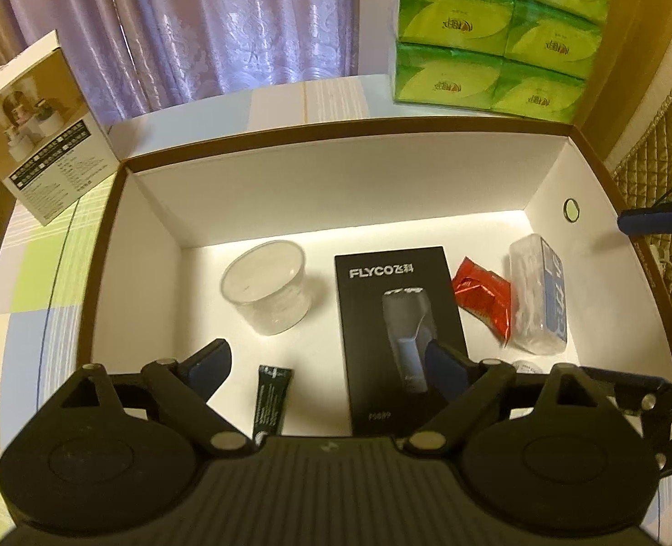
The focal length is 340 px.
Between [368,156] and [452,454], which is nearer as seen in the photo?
[452,454]

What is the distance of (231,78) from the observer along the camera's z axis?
33.89 inches

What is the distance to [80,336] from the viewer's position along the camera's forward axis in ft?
0.414

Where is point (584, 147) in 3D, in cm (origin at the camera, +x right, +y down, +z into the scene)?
(18.8, -9.3, 19.3)

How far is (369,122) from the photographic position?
18.4 centimetres

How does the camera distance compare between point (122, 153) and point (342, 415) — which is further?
point (122, 153)

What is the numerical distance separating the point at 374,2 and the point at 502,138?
3.186ft

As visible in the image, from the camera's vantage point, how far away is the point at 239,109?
0.357 meters

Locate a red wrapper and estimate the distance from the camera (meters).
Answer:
[483,298], 0.232 meters

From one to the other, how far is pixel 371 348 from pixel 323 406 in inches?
2.32

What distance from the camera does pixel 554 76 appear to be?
296mm

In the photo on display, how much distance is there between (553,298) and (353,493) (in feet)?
0.742

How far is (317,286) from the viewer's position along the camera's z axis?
0.259 metres

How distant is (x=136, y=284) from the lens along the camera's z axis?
0.612ft

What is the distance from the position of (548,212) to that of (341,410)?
0.234m

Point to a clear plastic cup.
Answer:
(266, 292)

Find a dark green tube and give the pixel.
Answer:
(272, 399)

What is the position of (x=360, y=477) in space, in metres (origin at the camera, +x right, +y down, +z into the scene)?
(0.004, 0.036, 0.052)

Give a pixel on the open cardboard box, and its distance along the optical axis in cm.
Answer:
(332, 185), 22.4 cm

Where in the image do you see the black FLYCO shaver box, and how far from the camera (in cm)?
(394, 317), 20.5 cm

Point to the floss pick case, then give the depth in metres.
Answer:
(538, 298), 0.207 metres

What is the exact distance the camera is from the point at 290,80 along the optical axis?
3.015ft
